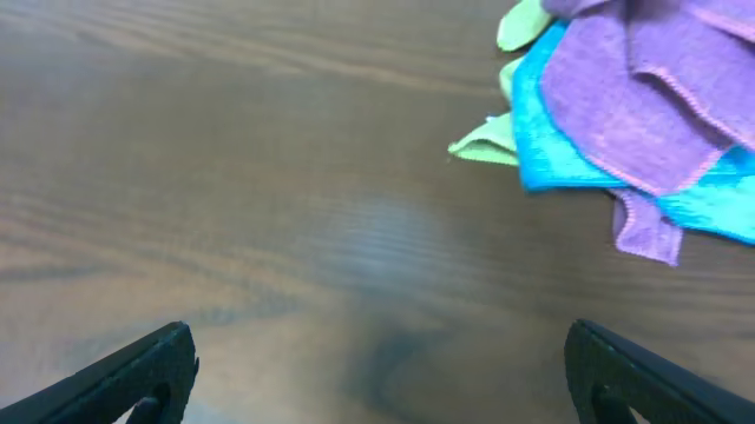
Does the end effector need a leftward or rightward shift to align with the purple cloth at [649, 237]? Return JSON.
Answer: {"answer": "right"}
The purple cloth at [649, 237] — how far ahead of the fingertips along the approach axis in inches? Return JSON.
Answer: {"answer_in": 5.2}
